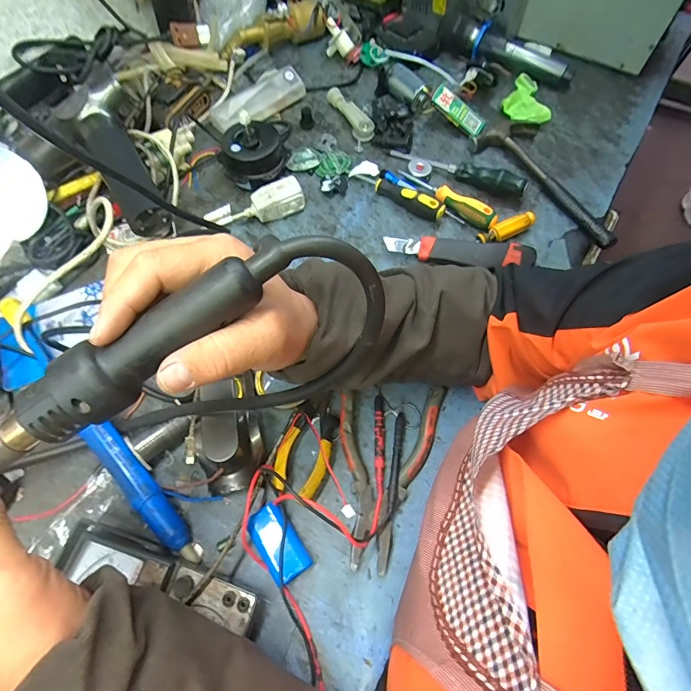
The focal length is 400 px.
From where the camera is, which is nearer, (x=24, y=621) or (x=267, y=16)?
(x=24, y=621)

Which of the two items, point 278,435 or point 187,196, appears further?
point 187,196

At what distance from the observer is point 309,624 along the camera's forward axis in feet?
1.18

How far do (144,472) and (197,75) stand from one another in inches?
26.11

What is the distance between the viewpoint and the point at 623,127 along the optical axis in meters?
0.67

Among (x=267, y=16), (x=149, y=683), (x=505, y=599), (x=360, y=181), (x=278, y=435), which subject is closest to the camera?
(x=505, y=599)

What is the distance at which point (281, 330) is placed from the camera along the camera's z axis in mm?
232

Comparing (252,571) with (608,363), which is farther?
(252,571)

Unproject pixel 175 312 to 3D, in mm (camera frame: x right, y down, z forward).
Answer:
(-87, -17, 207)

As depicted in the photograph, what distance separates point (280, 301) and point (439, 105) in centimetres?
55.4

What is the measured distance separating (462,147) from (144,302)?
584mm

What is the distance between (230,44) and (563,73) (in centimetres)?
58.9

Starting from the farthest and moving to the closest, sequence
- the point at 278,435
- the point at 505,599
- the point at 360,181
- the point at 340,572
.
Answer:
the point at 360,181 → the point at 278,435 → the point at 340,572 → the point at 505,599

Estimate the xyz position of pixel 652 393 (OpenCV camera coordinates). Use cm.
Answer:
(16.4, 2.6, 21.7)

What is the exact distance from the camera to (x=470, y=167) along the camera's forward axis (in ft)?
1.87

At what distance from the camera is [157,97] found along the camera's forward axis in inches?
24.65

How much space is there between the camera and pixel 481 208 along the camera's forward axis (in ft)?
1.74

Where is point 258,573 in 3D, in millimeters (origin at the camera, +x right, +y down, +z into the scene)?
(-82, 213, 379)

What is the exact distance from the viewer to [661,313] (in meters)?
0.24

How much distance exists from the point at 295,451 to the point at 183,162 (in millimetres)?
457

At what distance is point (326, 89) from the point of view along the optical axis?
685mm

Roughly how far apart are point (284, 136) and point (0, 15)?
399 millimetres

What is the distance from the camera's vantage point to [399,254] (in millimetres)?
523
